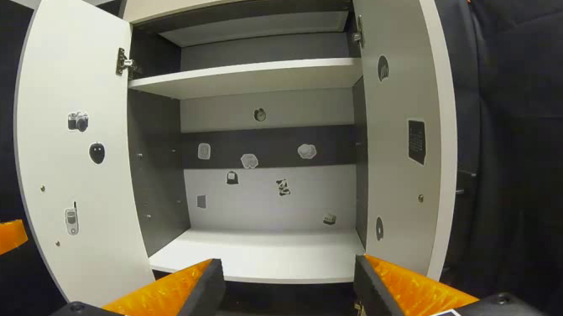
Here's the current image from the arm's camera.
the white shelf at pixel x=250, y=77 camera range:
51.0 cm.
the bottom board at pixel x=267, y=256 camera range:
60.7 cm.
point x=483, y=205 camera range:
85.4 cm.
point x=411, y=280 camera range:
10.7 cm.
point x=322, y=214 camera range:
75.4 cm.
point x=319, y=287 camera range:
70.4 cm.
line length the white shelf at pixel x=250, y=77 to the bottom board at pixel x=267, y=256:
46.0 cm.
